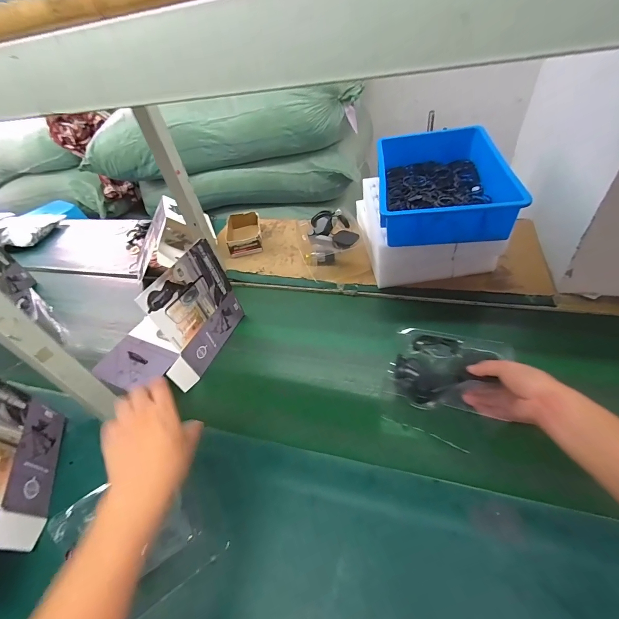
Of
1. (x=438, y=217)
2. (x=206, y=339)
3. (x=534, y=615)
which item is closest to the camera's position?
(x=534, y=615)

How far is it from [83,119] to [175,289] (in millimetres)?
2218

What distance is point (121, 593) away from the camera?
275 millimetres

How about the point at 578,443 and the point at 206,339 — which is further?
the point at 206,339

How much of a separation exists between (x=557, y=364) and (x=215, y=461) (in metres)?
0.705

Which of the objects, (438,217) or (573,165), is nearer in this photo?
(438,217)

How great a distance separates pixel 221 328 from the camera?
0.746 metres

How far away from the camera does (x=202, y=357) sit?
69.8 centimetres

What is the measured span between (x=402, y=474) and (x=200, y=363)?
455mm

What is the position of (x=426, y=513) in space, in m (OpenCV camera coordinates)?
(0.174, 0.304, 0.477)

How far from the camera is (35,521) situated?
1.702 feet

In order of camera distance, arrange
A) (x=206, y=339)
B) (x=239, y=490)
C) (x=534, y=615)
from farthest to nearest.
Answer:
(x=206, y=339) > (x=239, y=490) > (x=534, y=615)

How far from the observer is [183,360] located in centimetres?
65.5

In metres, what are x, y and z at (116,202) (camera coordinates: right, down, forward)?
(-1.328, -0.732, 2.203)

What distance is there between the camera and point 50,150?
6.979 ft

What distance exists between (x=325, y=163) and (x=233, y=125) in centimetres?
48.3

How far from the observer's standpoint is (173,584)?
0.441 meters

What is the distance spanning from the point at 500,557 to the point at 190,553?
16.99 inches

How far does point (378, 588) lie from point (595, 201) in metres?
0.740

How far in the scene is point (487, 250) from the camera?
736mm

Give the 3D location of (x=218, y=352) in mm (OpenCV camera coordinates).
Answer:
(-213, 101, 749)

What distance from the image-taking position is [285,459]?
564mm

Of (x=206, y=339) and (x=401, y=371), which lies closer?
(x=401, y=371)
